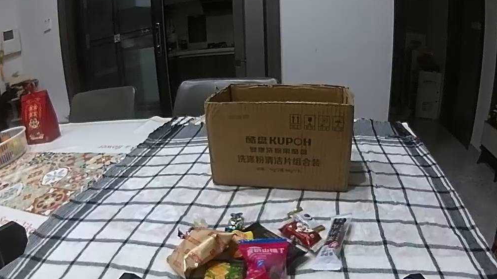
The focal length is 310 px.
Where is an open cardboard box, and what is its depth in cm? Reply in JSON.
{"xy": [279, 143], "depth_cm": 47.8}
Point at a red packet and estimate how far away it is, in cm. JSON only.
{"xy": [300, 232], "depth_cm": 38.9}
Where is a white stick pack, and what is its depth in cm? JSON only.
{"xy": [333, 243], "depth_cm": 36.8}
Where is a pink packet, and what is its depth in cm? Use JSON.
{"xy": [266, 269], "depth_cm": 32.0}
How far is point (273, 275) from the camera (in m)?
0.32
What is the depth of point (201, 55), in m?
3.46
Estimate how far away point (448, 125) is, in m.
3.06
